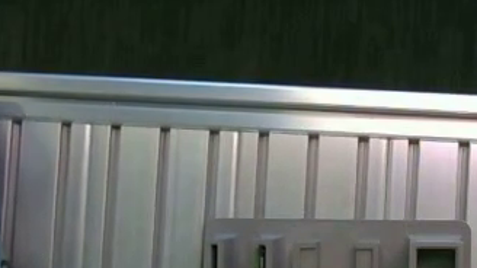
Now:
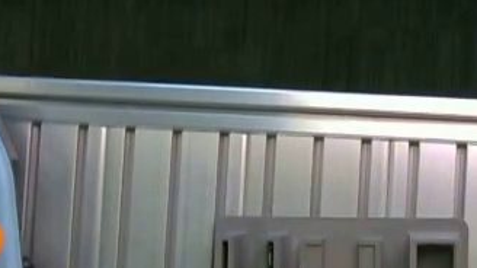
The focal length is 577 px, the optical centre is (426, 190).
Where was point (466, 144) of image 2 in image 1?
[468, 143]
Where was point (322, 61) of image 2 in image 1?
[320, 60]
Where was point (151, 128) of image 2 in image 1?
[138, 126]
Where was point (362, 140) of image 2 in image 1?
[359, 138]
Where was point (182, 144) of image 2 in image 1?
[170, 143]
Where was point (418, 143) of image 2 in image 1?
[418, 141]
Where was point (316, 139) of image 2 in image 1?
[310, 137]
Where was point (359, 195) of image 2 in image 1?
[356, 196]
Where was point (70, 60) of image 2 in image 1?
[64, 58]
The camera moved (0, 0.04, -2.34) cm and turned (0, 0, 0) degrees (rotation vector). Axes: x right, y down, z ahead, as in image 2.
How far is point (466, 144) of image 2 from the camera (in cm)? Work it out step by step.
Match in image 1: (468, 143)
Lens distortion: small
Without the rotation = (468, 143) rotated by (0, 0, 0) degrees = (468, 143)
Disparity in x = 468 - 466 = 2 px, too small to triangulate
Depth ~ 48.4 cm
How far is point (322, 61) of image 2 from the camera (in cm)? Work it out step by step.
Match in image 1: (320, 60)
Lens distortion: small
Without the rotation = (320, 60) rotated by (0, 0, 0) degrees = (320, 60)
Disparity in x = 320 - 322 = -2 px, too small to triangulate
Depth ~ 129.0 cm
